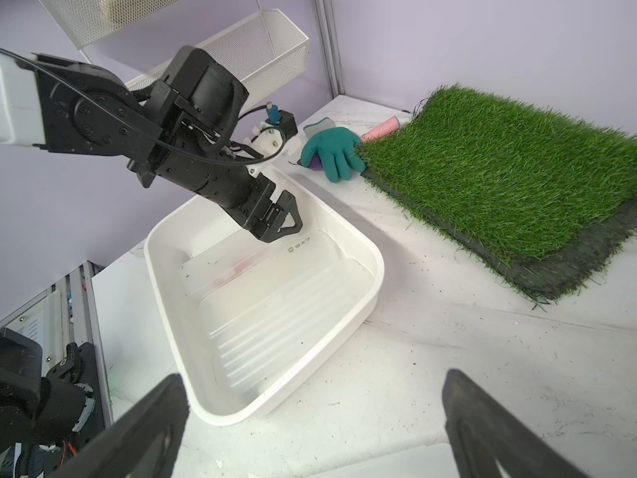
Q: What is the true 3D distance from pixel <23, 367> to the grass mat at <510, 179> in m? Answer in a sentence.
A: My estimate is 0.635m.
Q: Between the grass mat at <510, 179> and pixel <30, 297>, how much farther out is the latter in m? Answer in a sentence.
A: Pixel <30, 297> is 0.143m farther back.
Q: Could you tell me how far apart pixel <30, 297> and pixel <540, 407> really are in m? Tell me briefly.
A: approx 0.843m
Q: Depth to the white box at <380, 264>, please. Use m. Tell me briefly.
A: Roughly 0.301m from the viewpoint.
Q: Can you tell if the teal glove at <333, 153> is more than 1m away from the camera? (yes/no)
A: No
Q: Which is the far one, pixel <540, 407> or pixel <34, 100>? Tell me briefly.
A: Farther: pixel <540, 407>
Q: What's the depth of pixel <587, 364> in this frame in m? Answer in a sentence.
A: It's about 0.268m away.
